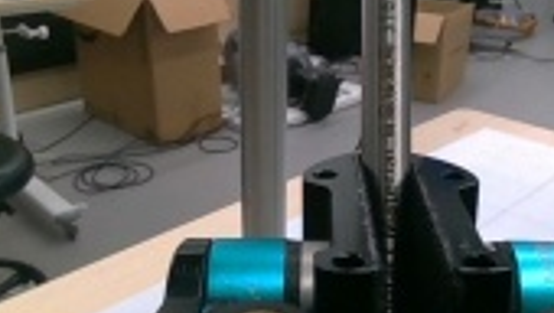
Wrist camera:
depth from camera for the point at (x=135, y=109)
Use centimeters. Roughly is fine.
Maybe 264 cm.

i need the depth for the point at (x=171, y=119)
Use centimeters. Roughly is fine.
Maybe 259 cm.

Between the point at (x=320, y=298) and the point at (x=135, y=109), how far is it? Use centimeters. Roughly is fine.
Estimated: 263 cm.

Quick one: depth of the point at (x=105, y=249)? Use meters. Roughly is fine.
It's 1.93 m away.

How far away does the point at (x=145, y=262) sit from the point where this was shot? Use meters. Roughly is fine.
Close to 0.57 m.

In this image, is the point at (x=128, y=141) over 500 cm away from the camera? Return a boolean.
false

